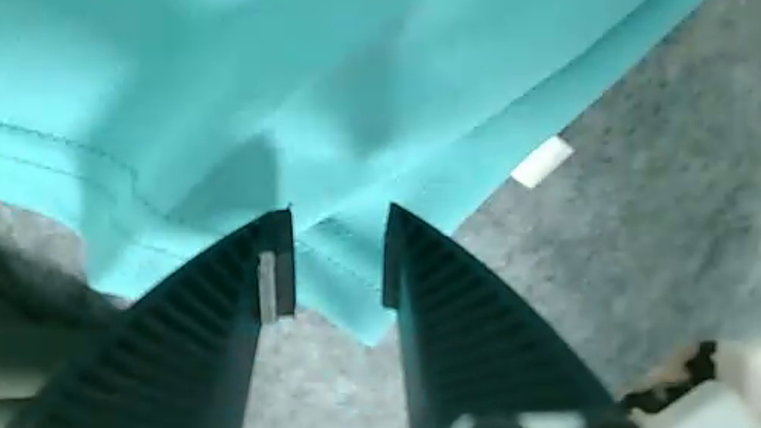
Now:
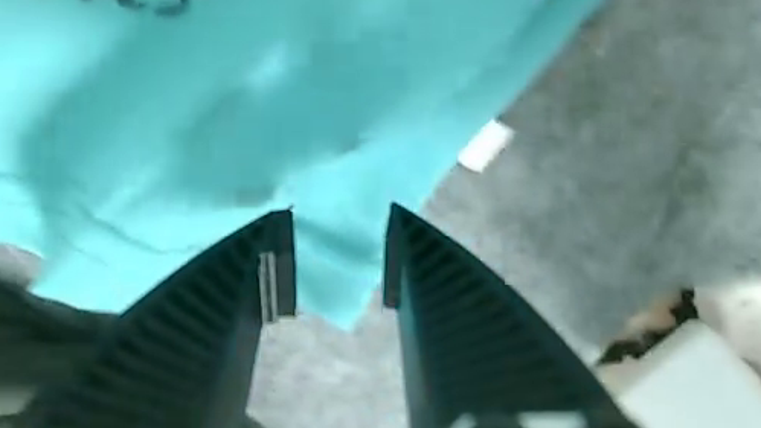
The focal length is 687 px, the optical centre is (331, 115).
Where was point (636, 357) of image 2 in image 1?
[651, 413]
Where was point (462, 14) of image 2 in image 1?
[542, 11]
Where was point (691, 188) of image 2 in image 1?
[735, 233]
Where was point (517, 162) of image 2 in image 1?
[565, 183]
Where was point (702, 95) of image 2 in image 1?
out of view
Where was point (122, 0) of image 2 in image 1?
out of view
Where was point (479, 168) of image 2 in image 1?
[531, 185]
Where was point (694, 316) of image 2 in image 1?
[712, 376]
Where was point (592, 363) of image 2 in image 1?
hidden
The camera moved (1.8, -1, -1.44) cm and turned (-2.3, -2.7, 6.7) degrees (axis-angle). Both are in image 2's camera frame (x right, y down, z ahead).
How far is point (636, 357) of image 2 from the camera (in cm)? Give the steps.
Same point in image 1: (651, 413)
Lens distortion: small
Corrected for the turn = (651, 413) rotated by (2.3, 2.7, -6.7) degrees = (718, 346)
Shift in x = 718 - 636 = 82 px
Pixels from centre = 718 - 331 = 387 px
Depth = (focal length × move right - pixels from centre × move ahead) / shift = (687 × 1.8 - 387 × (-1.44)) / 82 = (1236.6 - (-557.28)) / 82 = 1793.88 / 82 = 21.9 cm
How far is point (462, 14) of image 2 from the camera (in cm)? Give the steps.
Same point in image 1: (542, 11)
Lens distortion: small
Corrected for the turn = (542, 11) rotated by (2.3, 2.7, -6.7) degrees = (564, -46)
Shift in x = 564 - 462 = 102 px
Pixels from centre = 564 - 331 = 233 px
Depth = (focal length × move right - pixels from centre × move ahead) / shift = (687 × 1.8 - 233 × (-1.44)) / 102 = (1236.6 - (-335.52)) / 102 = 1572.12 / 102 = 15.4 cm
